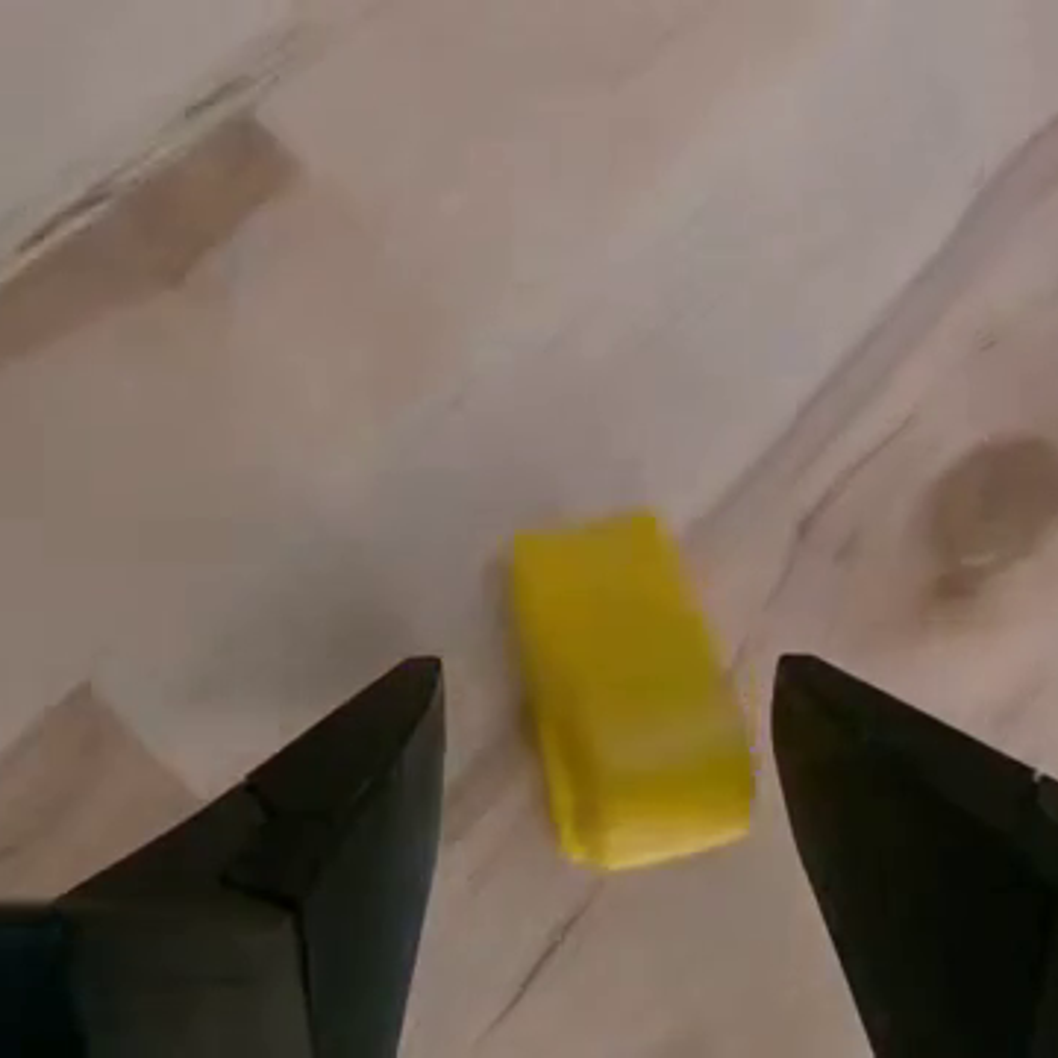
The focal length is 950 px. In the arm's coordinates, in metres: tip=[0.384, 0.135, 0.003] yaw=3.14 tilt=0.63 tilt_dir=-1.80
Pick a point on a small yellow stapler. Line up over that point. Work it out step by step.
Small yellow stapler: pixel (624, 697)
Spot straight below the gripper: (627, 689)
Error right in the picture ≈ -0.001 m
Error up in the picture ≈ -0.001 m
Picture right, in the arm's axes = (cos(yaw), sin(yaw)) = (cos(3.14), sin(3.14)) = (-1.000, 0.002)
Picture up, in the arm's axes = (-sin(yaw), cos(yaw)) = (-0.002, -1.000)
Move = error right × picture right + error up × picture up = -0.001 × (-1.000, 0.002) + (-0.001) × (-0.002, -1.000) = (0.001, 0.001) m
New position = tip + move = (0.384, 0.135) + (0.001, 0.001) = (0.385, 0.136) m
Distance to move = √(0.001² + 0.001²) = 0.001 m
Lined up before the move (within 0.02 m)? 0.001 < 0.02, so yes
